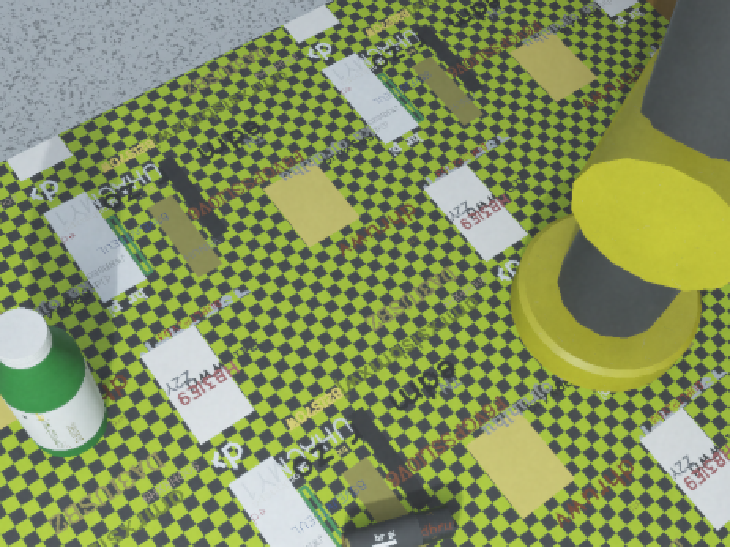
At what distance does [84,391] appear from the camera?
0.587 meters

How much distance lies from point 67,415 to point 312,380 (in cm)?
16.9

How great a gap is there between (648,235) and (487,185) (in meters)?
0.244

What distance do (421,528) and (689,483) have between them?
0.193 m

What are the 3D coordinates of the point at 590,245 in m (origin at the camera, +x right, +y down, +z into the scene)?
(0.142, -0.018, 0.617)

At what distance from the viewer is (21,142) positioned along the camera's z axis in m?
1.566

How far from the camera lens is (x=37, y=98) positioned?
5.273ft

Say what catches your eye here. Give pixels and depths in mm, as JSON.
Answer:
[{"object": "bottle", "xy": [46, 383], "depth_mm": 551}, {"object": "battery", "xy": [398, 535], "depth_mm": 612}]

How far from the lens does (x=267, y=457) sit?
0.651 m

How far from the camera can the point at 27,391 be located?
550 millimetres

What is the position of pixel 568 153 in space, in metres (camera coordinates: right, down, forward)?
(0.163, -0.096, 0.785)

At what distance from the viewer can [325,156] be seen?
0.766m

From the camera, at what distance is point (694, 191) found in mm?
487

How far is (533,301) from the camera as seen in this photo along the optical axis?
68.0 cm

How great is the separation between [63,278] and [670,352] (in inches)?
16.82
